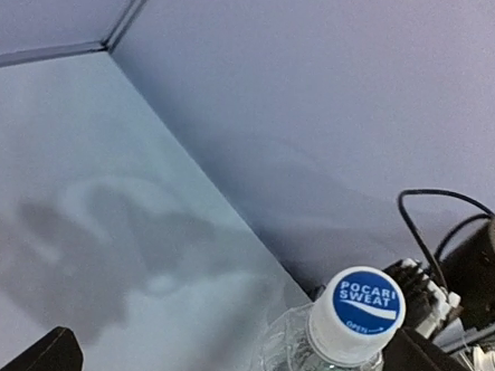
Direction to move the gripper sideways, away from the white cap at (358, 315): left.
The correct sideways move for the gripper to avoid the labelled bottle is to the left.
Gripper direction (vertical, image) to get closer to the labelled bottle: down.
